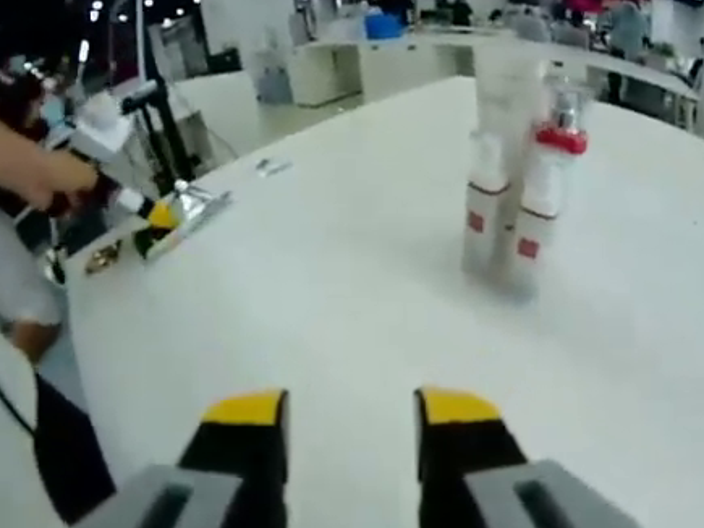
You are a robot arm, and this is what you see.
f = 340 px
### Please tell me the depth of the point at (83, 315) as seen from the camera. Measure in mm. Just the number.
298

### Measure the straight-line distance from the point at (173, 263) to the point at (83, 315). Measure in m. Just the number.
0.134

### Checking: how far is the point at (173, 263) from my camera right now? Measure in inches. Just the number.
13.9

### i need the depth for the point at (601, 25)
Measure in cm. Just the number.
257.8

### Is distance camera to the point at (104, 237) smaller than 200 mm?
no

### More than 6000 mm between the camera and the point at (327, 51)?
no

